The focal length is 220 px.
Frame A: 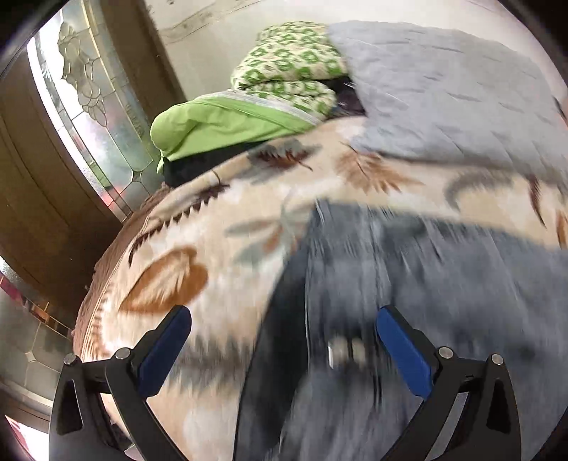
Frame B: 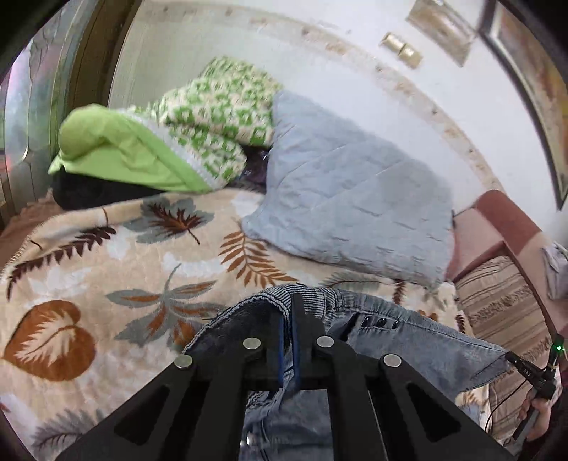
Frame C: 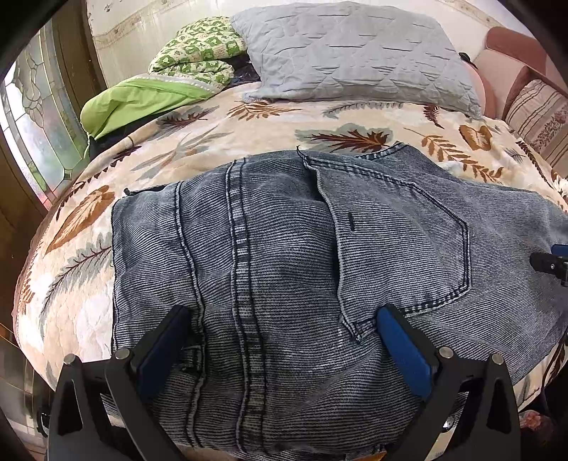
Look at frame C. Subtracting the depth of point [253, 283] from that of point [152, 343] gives -25 millimeters.
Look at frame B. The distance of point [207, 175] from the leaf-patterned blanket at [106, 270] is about 265 millimeters.
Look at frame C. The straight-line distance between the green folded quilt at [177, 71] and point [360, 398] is 666 millimeters.
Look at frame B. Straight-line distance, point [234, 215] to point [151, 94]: 733 millimeters.
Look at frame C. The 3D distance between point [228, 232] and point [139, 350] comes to 69 millimeters.
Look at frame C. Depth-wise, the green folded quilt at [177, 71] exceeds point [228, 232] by 272 millimeters.
